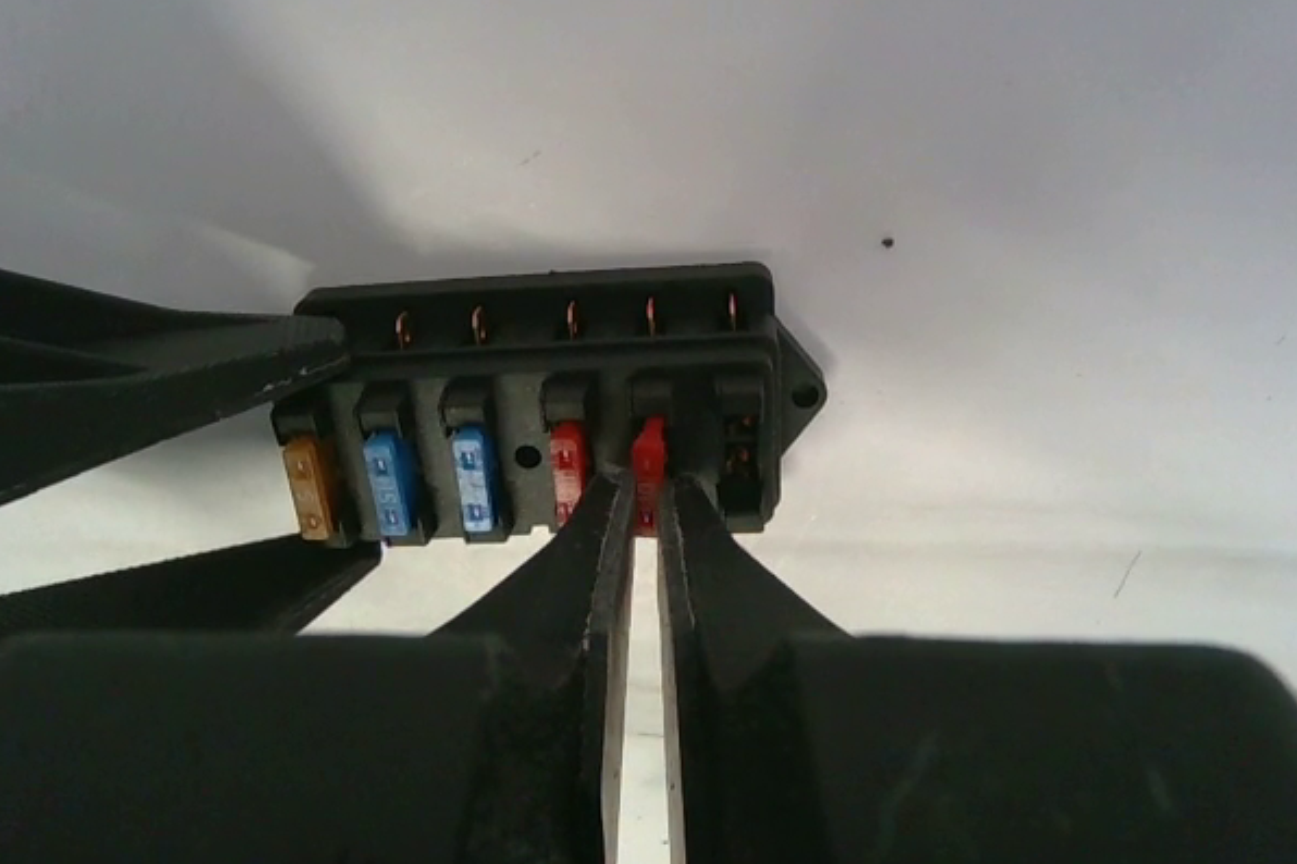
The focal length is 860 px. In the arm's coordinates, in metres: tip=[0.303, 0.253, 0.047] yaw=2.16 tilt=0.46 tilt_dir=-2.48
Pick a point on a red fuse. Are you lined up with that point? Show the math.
Red fuse: pixel (647, 453)
Going straight down, the gripper lands at: (634, 454)
Offset right in the image ~ 0.004 m
Offset up in the image ~ 0.007 m
Image right, in the arm's axes = (cos(yaw), sin(yaw)) = (cos(2.16), sin(2.16)) = (-0.556, 0.831)
Image up, in the arm's axes = (-sin(yaw), cos(yaw)) = (-0.831, -0.556)
Move = offset right * image right + offset up * image up = 0.004 * (-0.556, 0.831) + 0.007 * (-0.831, -0.556) = (-0.008, -0.001) m
Target = tip + move = (0.303, 0.253) + (-0.008, -0.001) = (0.295, 0.252) m
Length of the move = sqrt((-0.008)**2 + (-0.001)**2) = 0.008 m
Lined up (within 0.02 m)? 0.008 < 0.02, so yes
